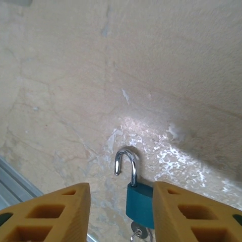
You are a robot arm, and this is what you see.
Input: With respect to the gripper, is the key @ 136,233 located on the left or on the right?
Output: The answer is right.
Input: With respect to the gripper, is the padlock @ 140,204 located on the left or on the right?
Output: The answer is right.
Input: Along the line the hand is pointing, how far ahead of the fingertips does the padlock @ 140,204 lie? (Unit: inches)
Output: Looks like 0.9 inches.
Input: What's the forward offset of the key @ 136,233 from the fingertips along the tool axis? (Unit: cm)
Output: Roughly 2.3 centimeters ahead of the tips.
